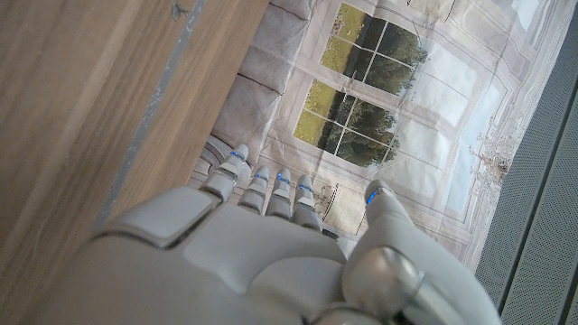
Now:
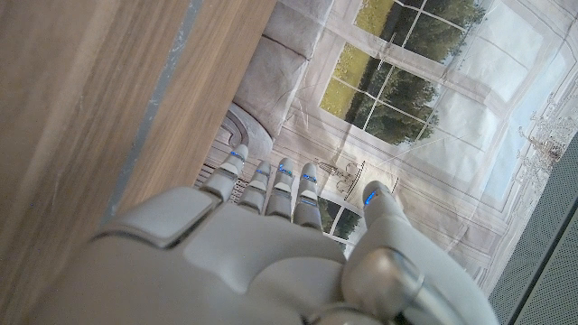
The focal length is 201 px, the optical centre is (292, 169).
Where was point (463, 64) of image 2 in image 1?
[415, 96]
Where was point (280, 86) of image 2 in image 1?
[256, 118]
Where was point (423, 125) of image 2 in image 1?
[386, 148]
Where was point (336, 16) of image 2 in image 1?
[304, 57]
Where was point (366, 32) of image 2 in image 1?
[331, 69]
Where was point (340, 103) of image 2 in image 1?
[313, 131]
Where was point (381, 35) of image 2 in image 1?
[344, 72]
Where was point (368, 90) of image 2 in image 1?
[337, 120]
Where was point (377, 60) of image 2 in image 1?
[343, 94]
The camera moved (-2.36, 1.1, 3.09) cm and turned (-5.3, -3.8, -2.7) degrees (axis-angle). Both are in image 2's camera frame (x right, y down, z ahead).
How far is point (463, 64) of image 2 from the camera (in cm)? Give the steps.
In image 1: (415, 96)
Lens distortion: small, but non-square pixels can throw off triangulation
Depth: about 45.3 cm
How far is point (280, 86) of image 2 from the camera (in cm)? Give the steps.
In image 1: (256, 118)
Lens distortion: small, but non-square pixels can throw off triangulation
Depth: about 47.9 cm
